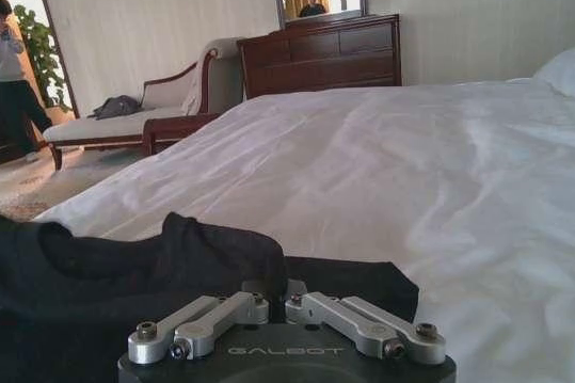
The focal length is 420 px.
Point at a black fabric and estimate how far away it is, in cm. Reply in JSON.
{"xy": [15, 97], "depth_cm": 444.2}
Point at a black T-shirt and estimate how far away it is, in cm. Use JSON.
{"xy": [309, 10], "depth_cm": 330.5}
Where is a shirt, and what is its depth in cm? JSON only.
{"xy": [3, 65], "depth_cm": 429.8}
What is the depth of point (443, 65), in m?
3.166
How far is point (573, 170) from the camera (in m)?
0.552
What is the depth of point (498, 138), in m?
0.708
